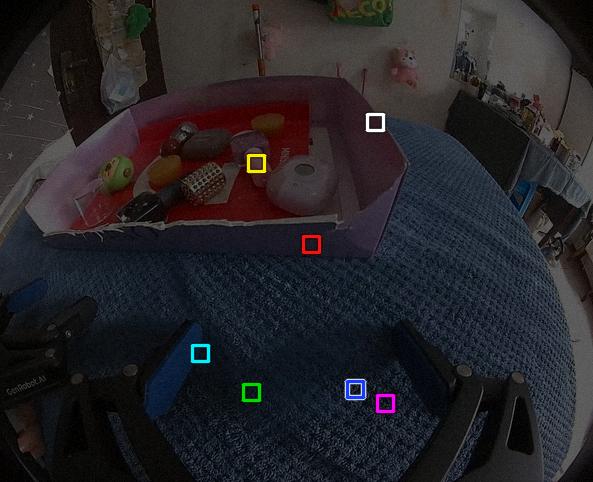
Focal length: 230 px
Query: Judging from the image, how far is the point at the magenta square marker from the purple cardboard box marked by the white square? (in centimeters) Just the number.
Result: 15.7
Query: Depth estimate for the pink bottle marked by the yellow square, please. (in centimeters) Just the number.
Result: 16.8
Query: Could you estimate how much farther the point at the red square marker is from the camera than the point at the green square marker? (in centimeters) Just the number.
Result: 3.0
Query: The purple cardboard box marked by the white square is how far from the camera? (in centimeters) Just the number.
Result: 11.8
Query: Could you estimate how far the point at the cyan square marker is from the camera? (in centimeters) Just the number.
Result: 10.1
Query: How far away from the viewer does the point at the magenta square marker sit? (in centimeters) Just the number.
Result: 8.5
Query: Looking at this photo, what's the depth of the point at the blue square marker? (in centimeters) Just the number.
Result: 9.0
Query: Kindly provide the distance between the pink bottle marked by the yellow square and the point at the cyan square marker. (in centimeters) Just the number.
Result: 14.1
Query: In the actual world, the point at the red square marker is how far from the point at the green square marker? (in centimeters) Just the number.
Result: 8.1
